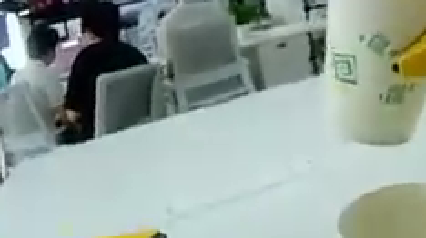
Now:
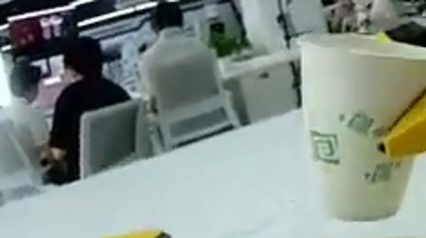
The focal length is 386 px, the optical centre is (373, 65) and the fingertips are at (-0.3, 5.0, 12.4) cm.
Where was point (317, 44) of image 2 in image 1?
out of view
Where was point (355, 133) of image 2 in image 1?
[373, 53]
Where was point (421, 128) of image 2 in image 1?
out of view
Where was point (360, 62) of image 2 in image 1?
out of view
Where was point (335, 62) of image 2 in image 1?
out of view
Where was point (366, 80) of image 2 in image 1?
[385, 4]
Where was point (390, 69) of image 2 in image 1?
out of view
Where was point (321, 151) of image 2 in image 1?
[340, 71]
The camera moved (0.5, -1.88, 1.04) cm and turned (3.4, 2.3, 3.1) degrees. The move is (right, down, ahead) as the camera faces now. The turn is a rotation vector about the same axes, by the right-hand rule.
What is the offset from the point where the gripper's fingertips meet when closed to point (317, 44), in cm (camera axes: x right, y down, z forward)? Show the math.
In image 1: out of view, so can't triangulate
Estimated depth ≈ 18.5 cm
Right of the camera = (x − centre x) × depth ÷ focal length = (317 − 373) × 18.5 ÷ 386 = -2.7 cm
Down from the camera = (y − centre y) × depth ÷ focal length = (44 − 65) × 18.5 ÷ 386 = -1.0 cm
Offset = (right, down, depth) − fingertips = (-2.7, -1.0, 18.5) − (-0.3, 5.0, 12.4) = (-2.4, -6.0, 6.1) cm
Would closing now pinch that exact spot? no
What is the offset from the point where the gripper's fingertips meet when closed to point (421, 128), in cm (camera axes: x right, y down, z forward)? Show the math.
In image 1: out of view, so can't triangulate
Estimated depth ≈ 16.2 cm
Right of the camera = (x − centre x) × depth ÷ focal length = (421 − 373) × 16.2 ÷ 386 = 2.0 cm
Down from the camera = (y − centre y) × depth ÷ focal length = (128 − 65) × 16.2 ÷ 386 = 2.6 cm
Offset = (right, down, depth) − fingertips = (2.0, 2.6, 16.2) − (-0.3, 5.0, 12.4) = (2.3, -2.4, 3.8) cm
Would closing now pinch that exact spot? no
